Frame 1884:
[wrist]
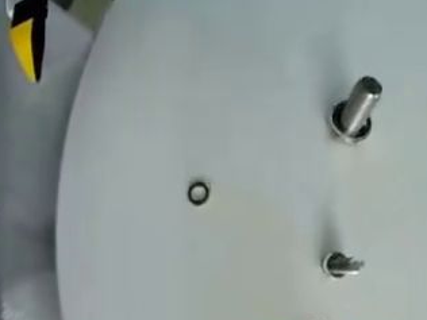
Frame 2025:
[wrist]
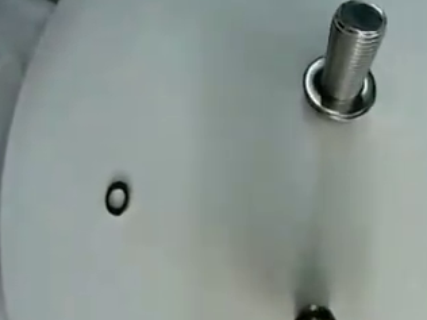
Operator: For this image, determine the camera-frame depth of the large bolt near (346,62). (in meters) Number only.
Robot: 0.098
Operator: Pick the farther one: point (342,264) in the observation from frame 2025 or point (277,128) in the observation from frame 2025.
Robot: point (277,128) in the observation from frame 2025
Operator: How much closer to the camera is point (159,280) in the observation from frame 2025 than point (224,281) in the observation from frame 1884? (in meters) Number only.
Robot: 0.058
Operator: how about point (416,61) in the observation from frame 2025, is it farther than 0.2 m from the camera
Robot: Nope.
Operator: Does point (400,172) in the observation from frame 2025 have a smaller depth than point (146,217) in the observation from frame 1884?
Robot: Yep.
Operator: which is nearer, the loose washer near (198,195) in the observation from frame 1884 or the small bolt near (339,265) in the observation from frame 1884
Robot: small bolt
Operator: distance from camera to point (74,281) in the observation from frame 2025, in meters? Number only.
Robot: 0.163
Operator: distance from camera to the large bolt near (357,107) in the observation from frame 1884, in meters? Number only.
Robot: 0.183
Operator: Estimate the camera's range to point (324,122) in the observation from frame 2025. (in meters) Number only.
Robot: 0.142
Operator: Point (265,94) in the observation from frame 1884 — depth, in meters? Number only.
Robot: 0.256
